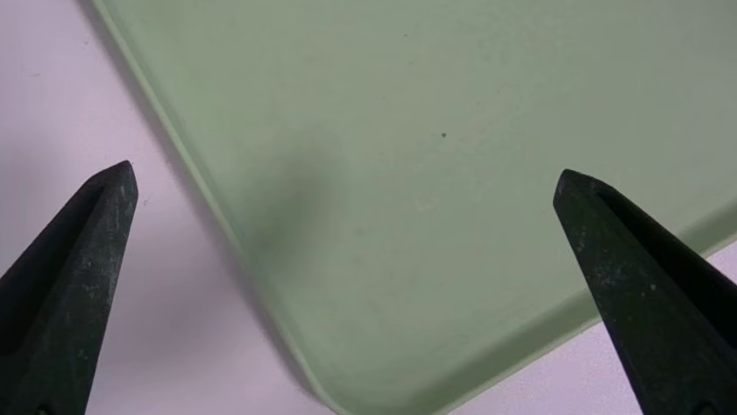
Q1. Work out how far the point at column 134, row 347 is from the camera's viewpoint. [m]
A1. 0.201 metres

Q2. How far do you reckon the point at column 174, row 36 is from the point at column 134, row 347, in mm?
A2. 116 millimetres

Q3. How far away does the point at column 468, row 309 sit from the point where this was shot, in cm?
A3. 22.2 centimetres

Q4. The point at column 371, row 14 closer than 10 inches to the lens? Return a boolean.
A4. true

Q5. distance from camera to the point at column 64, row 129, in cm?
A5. 19.5 centimetres

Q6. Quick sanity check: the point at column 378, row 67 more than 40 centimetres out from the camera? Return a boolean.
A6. false

